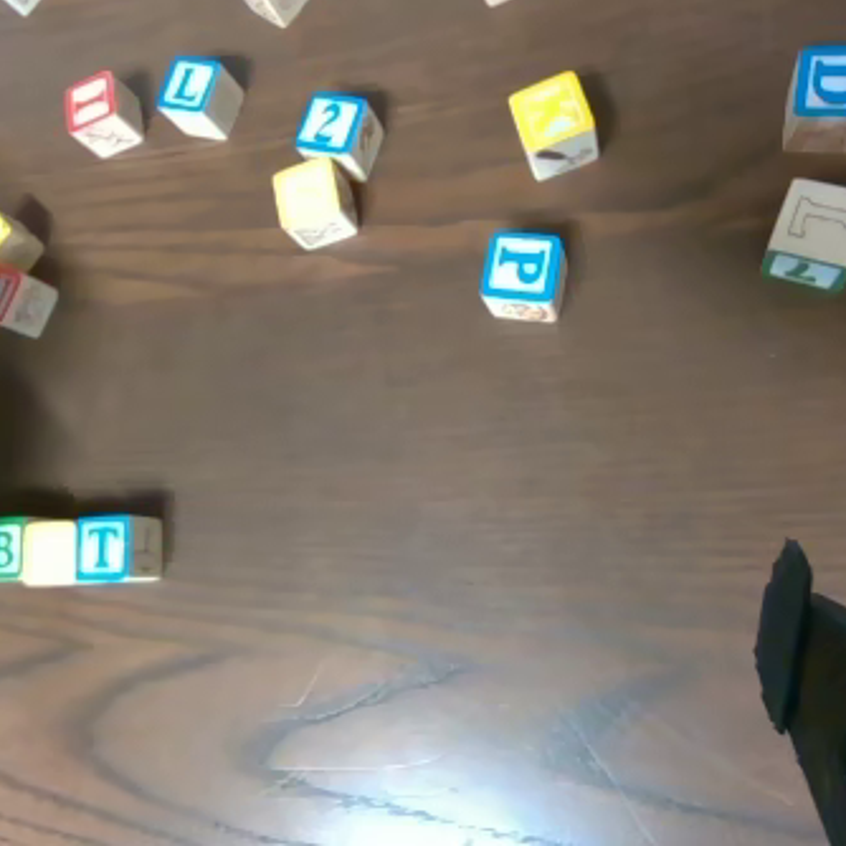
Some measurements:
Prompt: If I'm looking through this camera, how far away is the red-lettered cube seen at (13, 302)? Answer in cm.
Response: The camera is 44.0 cm from the red-lettered cube seen at (13, 302).

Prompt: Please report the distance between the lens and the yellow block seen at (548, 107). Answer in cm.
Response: Maybe 35.3 cm.

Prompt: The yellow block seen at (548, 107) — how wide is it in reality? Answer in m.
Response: It's about 0.029 m across.

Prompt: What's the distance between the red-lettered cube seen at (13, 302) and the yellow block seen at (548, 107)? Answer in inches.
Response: Approximately 11.3 in.

